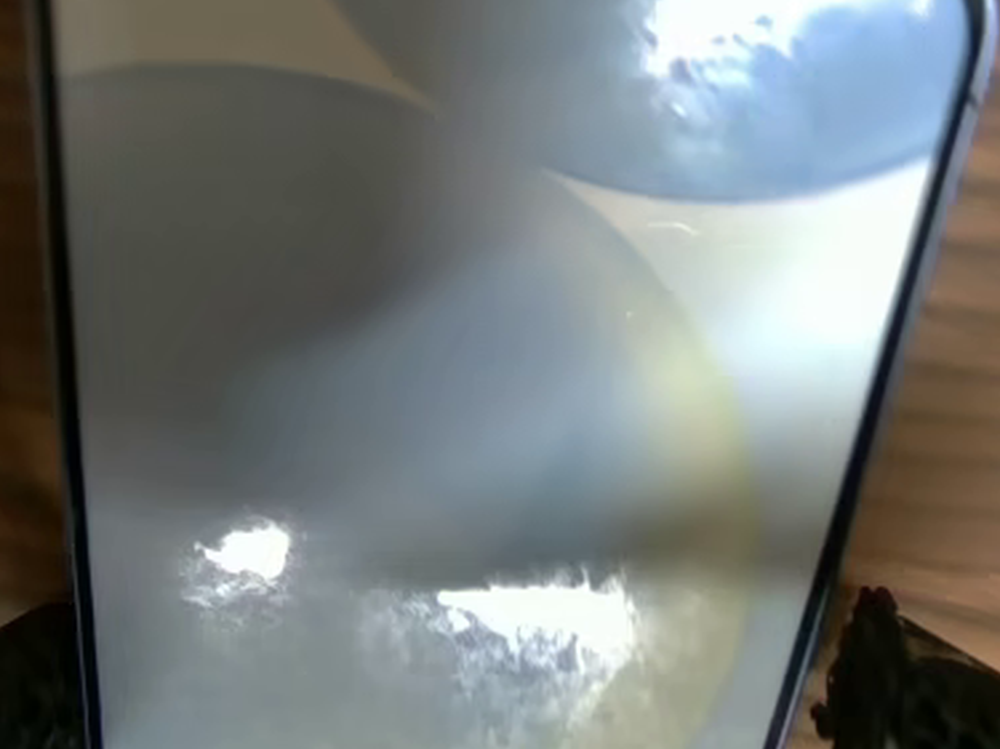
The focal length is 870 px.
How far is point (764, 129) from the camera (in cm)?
7.2
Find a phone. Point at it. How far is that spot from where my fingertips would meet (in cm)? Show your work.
Where the fingertips would meet: pixel (471, 651), depth: about 9.5 cm
Phone: pixel (505, 139), depth: about 7.1 cm
Forward = object depth - fingertip depth = 7.1 - 9.5 = -2.4 cm
Right of the fingertips: about 0.3 cm
Down from the fingertips: about -5.0 cm
Distance = sqrt(forward^2 + right^2 + down^2) = sqrt((-2.4)^2 + 0.3^2 + (-5.0)^2) = 5.6 cm
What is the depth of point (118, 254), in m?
0.07
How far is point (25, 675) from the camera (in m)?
0.08
